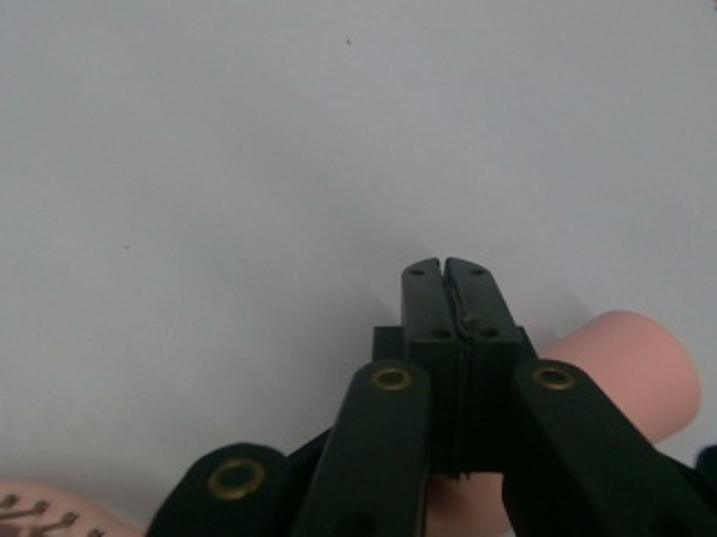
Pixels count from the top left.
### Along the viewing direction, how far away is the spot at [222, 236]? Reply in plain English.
About 0.118m from the camera.

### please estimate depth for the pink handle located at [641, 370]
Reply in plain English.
The pink handle located at [641, 370] sits about 0.091m away.

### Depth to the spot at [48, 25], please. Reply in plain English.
Roughly 0.128m from the viewpoint.

